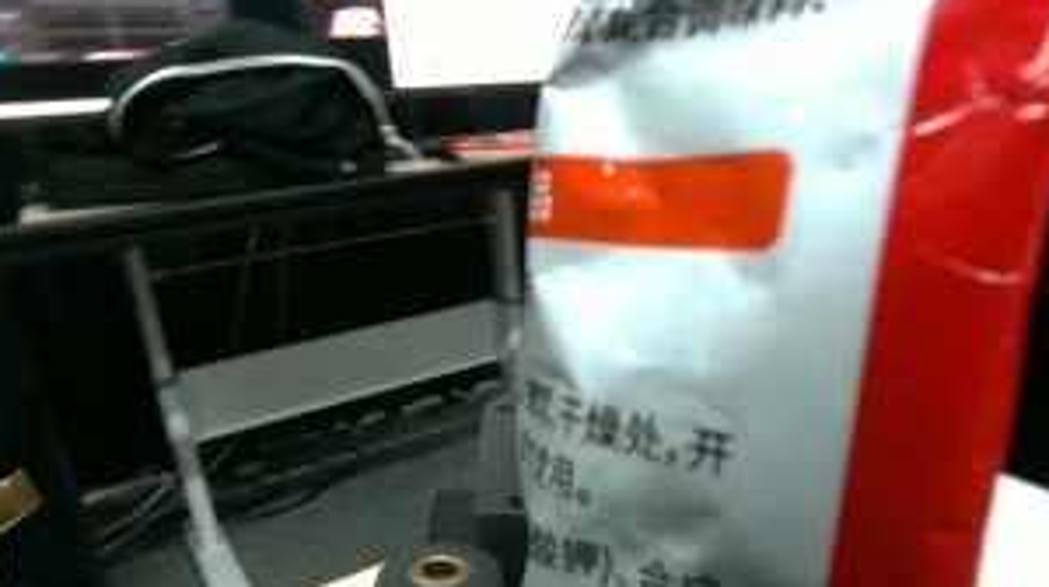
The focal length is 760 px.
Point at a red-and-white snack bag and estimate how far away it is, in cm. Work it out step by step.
Pixel: (778, 421)
Edge pixels: (520, 386), (1012, 417)
Apparent span = √((1012 − 520)² + (417 − 386)²) = 493 px
Actual span ≈ 3.9 cm
Depth = focal length × actual span / apparent span = 760 × 3.9 / 493 = 6.0 cm
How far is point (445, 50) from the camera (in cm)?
147.7
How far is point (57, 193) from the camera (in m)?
0.954
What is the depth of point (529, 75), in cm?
159.2
